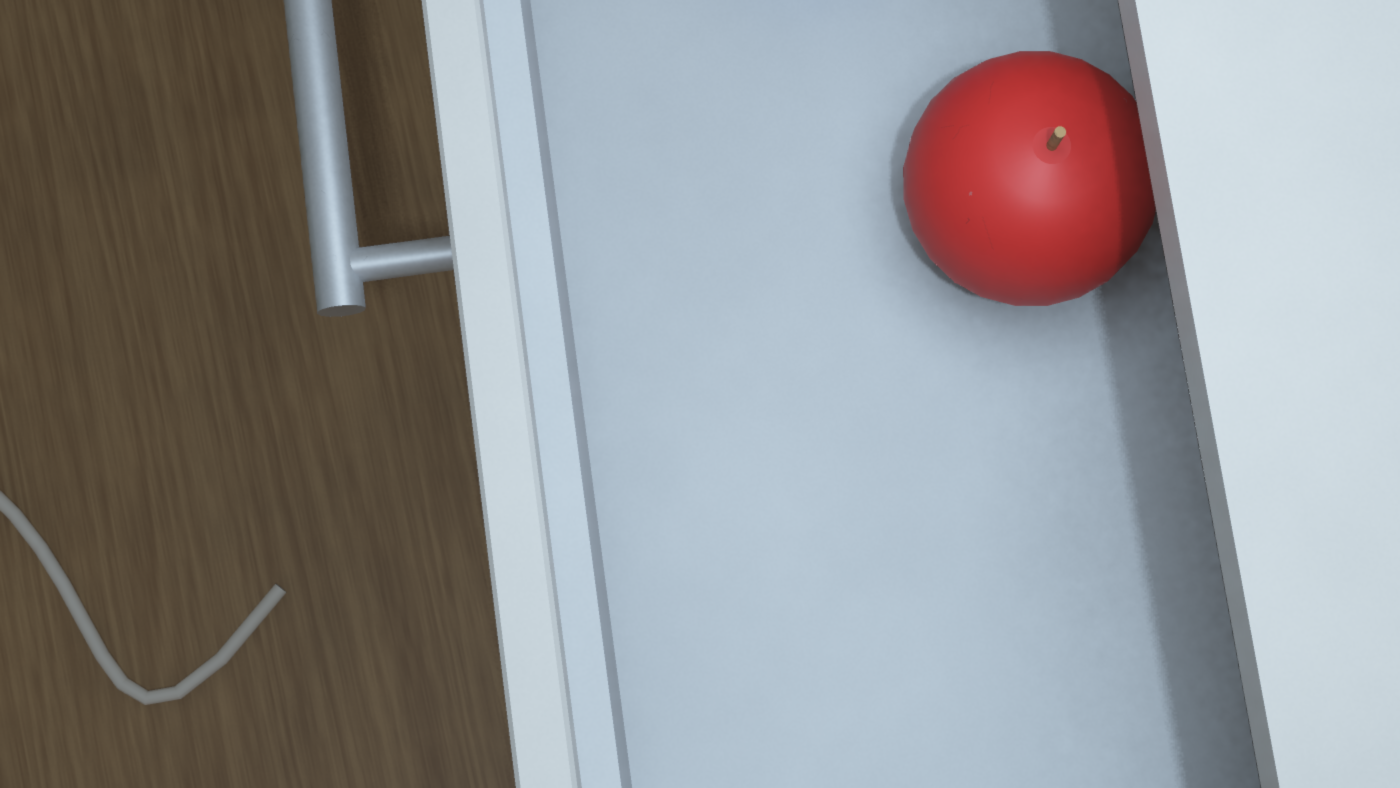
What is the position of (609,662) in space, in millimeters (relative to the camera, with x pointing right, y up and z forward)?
(-20, -59, 430)

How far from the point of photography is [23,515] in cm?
79.5

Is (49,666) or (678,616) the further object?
(49,666)

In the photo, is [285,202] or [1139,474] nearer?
[1139,474]

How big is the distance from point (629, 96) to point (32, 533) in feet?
1.343

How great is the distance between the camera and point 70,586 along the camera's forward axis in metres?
0.790

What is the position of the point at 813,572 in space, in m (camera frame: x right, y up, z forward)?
(0.028, -0.043, 0.477)

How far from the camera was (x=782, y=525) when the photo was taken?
0.479 metres

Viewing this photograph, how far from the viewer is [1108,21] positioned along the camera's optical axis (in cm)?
50.1

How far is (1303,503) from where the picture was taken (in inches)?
15.03

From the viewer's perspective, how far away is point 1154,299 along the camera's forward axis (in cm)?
48.9

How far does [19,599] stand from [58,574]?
0.066 ft

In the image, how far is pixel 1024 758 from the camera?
1.543 ft

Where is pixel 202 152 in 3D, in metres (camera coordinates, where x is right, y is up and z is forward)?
(-0.209, 0.101, 0.825)

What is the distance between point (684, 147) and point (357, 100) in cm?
36.8

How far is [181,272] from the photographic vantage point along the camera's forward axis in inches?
32.14

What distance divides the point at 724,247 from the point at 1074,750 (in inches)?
5.87

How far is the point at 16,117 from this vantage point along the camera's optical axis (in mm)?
827

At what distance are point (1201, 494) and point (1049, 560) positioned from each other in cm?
4.1

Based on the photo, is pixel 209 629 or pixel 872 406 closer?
pixel 872 406

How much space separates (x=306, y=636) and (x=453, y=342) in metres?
0.133
